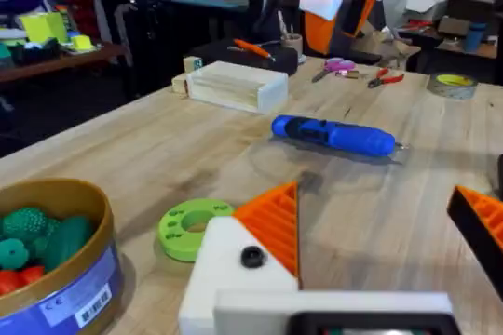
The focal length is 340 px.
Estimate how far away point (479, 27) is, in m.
2.837
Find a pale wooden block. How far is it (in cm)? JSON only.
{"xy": [237, 86], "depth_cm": 68.7}
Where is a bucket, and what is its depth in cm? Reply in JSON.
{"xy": [88, 278], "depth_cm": 25.2}
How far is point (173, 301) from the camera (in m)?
0.321
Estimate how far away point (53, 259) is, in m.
0.271
